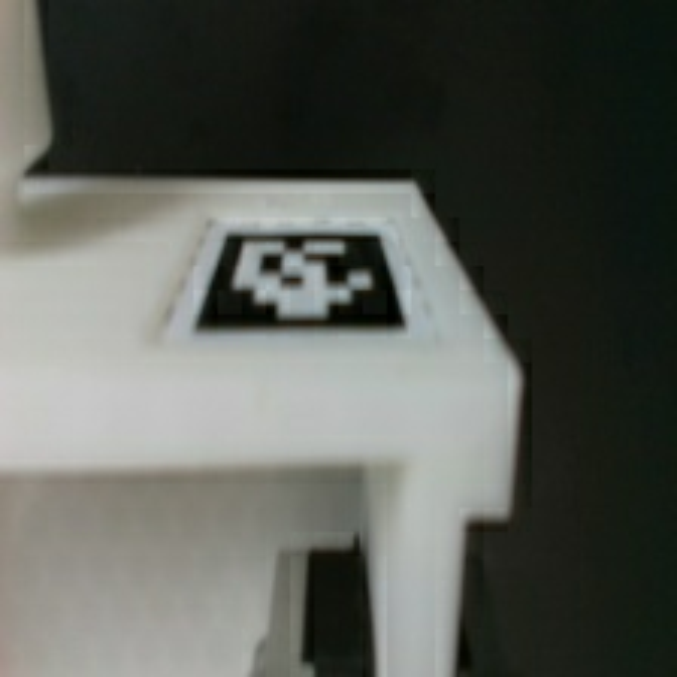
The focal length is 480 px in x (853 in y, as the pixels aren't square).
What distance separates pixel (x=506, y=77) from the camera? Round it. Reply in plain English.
The camera sees pixel (x=506, y=77) at a depth of 12 cm.
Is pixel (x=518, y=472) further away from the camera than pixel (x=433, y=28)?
yes
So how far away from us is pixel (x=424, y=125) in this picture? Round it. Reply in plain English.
The distance between the lens and pixel (x=424, y=125) is 12 cm.
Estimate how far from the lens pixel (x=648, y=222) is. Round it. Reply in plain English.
Along the camera's viewing axis, pixel (x=648, y=222) is 13 cm out.
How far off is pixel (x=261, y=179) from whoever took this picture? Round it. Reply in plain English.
Relative to the camera, pixel (x=261, y=179) sits at a depth of 12 cm.
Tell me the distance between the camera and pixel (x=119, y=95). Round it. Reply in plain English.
Pixel (x=119, y=95) appears at a camera distance of 12 cm.
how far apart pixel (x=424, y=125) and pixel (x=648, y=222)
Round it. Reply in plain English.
The real-world distance between pixel (x=424, y=125) and pixel (x=648, y=222) is approximately 6 cm.
